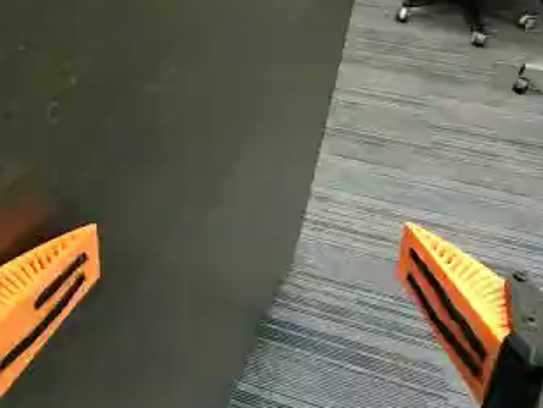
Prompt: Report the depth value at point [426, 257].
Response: Close to 0.167 metres.

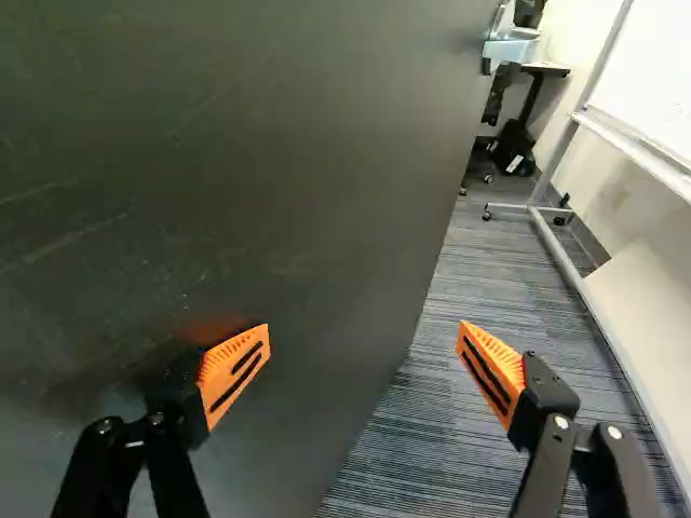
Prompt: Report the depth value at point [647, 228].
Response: Close to 1.133 metres.

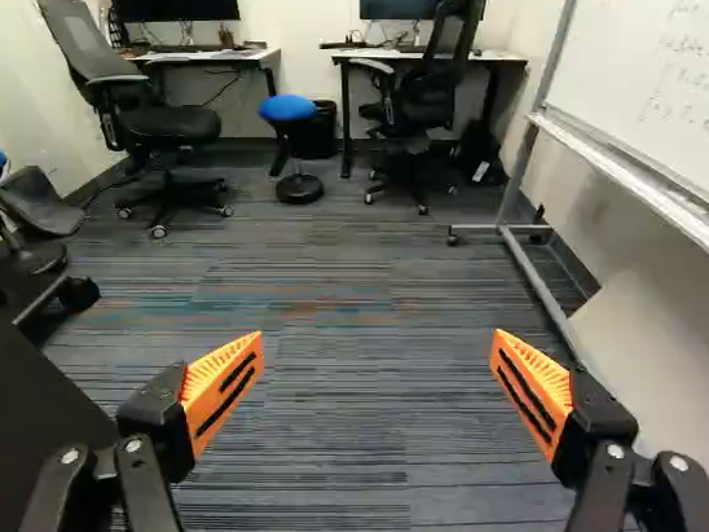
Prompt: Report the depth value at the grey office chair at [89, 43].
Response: Close to 1.501 metres.

